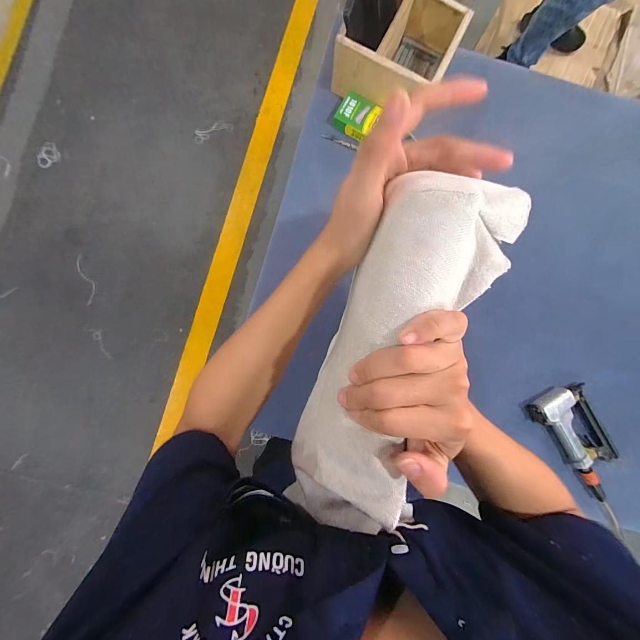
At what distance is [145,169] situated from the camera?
1401mm

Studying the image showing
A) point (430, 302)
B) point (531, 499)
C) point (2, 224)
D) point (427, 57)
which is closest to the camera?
point (430, 302)

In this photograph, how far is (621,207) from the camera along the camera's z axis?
0.774 m

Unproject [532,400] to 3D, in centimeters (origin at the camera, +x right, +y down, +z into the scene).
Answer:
(48.3, 18.3, 70.1)

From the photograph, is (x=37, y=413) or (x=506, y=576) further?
(x=37, y=413)

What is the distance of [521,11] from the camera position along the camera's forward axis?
1.276 meters

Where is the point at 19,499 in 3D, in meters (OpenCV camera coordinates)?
(-1.399, 0.838, 1.438)

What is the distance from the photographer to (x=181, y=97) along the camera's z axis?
141.8 centimetres

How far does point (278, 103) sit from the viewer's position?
148.1 centimetres

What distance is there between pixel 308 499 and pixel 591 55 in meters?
1.989

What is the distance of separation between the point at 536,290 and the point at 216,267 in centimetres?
124.3

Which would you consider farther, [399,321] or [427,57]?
[427,57]

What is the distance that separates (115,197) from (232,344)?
1.505 meters

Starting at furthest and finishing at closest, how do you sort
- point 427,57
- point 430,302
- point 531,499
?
point 427,57, point 531,499, point 430,302

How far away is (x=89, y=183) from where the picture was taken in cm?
142.9

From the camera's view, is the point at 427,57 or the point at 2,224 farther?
the point at 2,224

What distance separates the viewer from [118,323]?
1429 millimetres

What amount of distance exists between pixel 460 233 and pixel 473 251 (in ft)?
0.079

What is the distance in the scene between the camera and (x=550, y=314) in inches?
33.88

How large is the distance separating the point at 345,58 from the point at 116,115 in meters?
1.357

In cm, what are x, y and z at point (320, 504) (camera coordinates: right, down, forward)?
(0.1, 15.4, 25.8)

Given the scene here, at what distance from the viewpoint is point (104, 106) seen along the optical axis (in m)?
1.441

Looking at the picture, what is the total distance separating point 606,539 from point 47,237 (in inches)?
79.48
